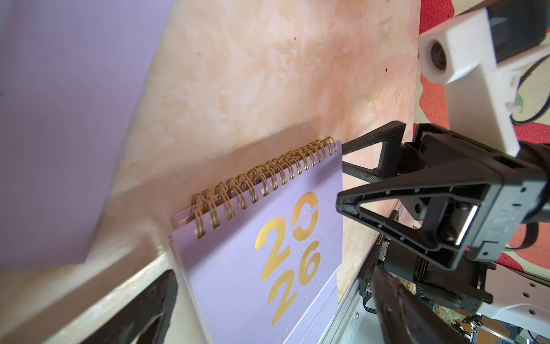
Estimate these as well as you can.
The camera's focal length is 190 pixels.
Query: Using depth, how far is the spot at (473, 294) from the spot at (153, 267)?
[1] 41.4 cm
[2] 11.5 cm
[3] 78.6 cm
[4] 21.8 cm
Result: [1] 41.4 cm
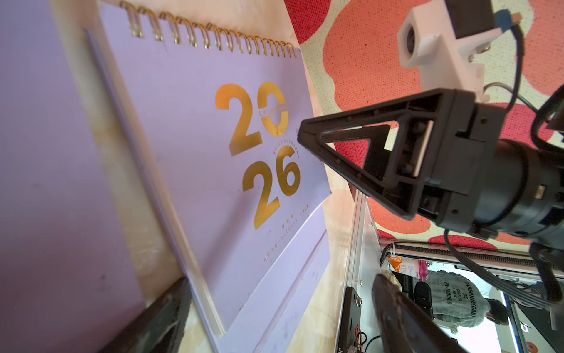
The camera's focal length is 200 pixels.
Query: Using depth, how far is the spot at (336, 293) from the spot at (263, 76)?
[1] 13.9 cm
[2] 27.1 cm
Result: [2] 27.1 cm
